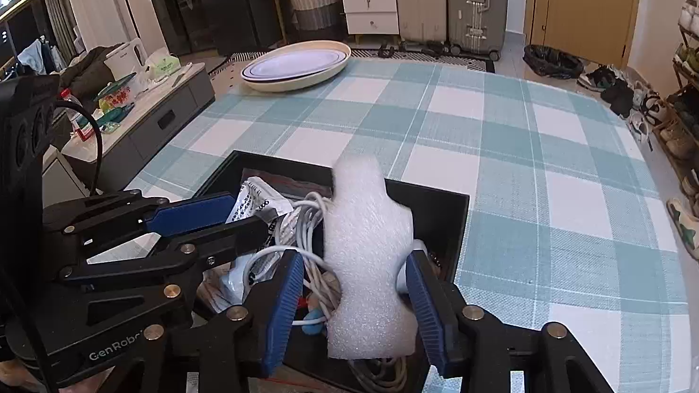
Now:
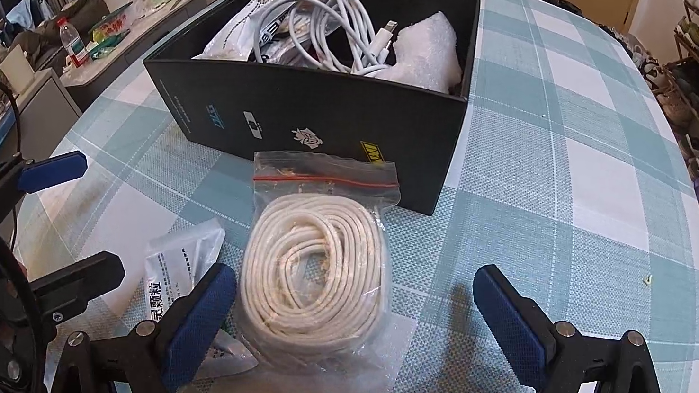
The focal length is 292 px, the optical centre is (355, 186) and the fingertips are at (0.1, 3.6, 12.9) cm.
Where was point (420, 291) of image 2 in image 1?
out of view
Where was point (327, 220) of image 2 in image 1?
out of view
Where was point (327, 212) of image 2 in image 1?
out of view
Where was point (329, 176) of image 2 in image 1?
[320, 387]
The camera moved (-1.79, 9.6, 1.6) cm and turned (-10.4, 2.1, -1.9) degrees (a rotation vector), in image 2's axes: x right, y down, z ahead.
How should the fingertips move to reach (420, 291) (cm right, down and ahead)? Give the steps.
In image 1: out of view, so can't triangulate
Depth ≈ 12.3 cm
Right of the camera ≈ 2.9 cm
Down from the camera ≈ 4.7 cm
From the fingertips = (right, down, depth) - fingertips = (2.9, 4.7, 12.3) - (0.1, 3.6, 12.9) = (2.8, 1.1, -0.6) cm
Would closing now pinch that exact spot? maybe
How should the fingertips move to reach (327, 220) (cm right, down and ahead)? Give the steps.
In image 1: out of view, so can't triangulate
Depth ≈ 12.6 cm
Right of the camera = (x - centre x) × depth / focal length = (327 - 355) × 12.6 / 292 = -1.2 cm
Down from the camera = (y - centre y) × depth / focal length = (220 - 186) × 12.6 / 292 = 1.5 cm
From the fingertips = (right, down, depth) - fingertips = (-1.2, 1.5, 12.6) - (0.1, 3.6, 12.9) = (-1.3, -2.1, -0.3) cm
Would closing now pinch that exact spot? no
